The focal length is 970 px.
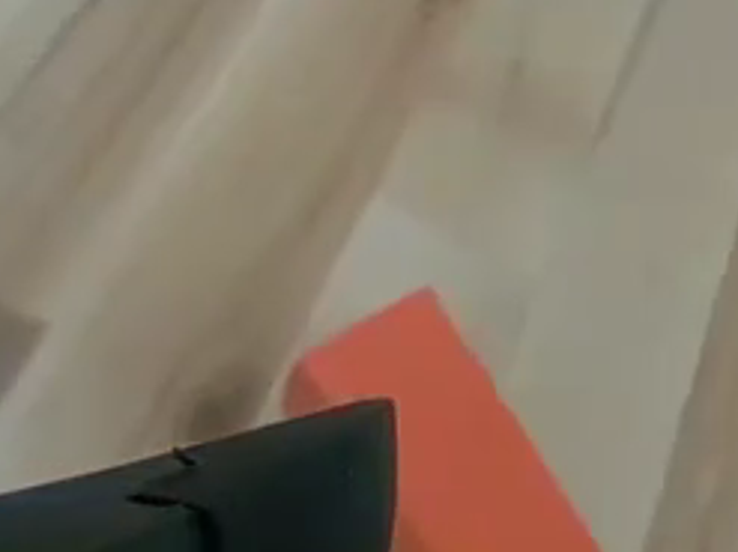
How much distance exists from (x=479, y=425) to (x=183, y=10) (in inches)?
4.78

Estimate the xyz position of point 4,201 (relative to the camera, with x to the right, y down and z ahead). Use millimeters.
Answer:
(-72, -15, 206)

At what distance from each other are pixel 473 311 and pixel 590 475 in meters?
0.045

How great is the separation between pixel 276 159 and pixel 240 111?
14mm

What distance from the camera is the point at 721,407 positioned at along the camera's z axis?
0.222 metres

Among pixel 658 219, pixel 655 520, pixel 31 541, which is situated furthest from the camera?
pixel 658 219

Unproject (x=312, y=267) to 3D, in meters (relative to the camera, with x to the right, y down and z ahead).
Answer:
(-0.011, -0.002, 0.215)

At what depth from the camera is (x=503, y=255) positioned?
0.225 m

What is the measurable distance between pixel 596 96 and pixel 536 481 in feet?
0.377

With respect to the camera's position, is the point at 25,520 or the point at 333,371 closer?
the point at 25,520

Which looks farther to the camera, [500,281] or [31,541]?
[500,281]

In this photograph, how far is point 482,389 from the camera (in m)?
0.180

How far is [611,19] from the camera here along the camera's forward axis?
10.17 inches

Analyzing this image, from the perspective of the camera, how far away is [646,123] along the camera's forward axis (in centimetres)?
24.8

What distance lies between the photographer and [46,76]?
0.218 m

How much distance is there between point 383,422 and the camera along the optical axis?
0.333 ft

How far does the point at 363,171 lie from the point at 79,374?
7.5 cm

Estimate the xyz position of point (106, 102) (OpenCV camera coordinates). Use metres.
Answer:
(-0.056, -0.038, 0.219)

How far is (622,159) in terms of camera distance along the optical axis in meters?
0.242

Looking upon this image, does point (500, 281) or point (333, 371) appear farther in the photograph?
point (500, 281)

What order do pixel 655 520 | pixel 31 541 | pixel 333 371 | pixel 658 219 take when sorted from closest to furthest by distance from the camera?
pixel 31 541
pixel 333 371
pixel 655 520
pixel 658 219

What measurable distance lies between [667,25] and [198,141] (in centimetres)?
13.4

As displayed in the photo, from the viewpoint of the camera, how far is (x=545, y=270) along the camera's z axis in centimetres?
22.6
